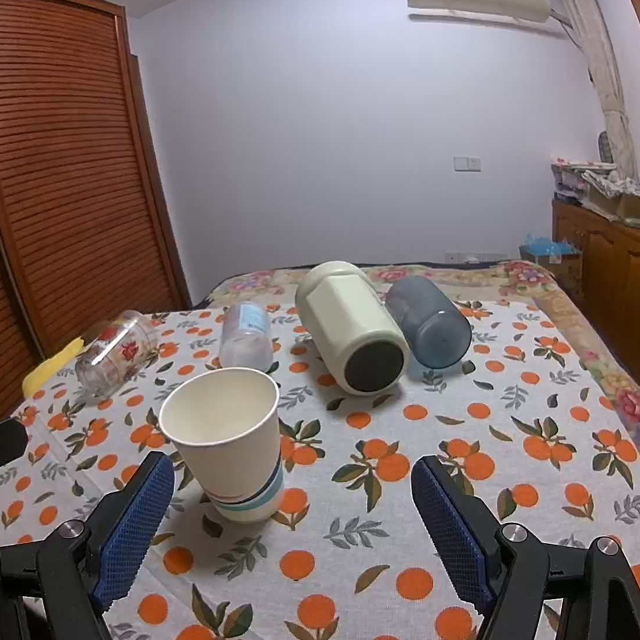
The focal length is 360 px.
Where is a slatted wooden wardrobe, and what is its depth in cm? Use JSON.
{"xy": [2, 217], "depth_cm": 62.5}
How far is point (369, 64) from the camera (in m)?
1.523
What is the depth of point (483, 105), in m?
1.496
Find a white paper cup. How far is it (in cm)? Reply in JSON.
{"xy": [222, 425], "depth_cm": 22.5}
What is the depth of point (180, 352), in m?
0.449
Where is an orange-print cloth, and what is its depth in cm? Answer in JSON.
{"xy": [326, 615], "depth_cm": 15.8}
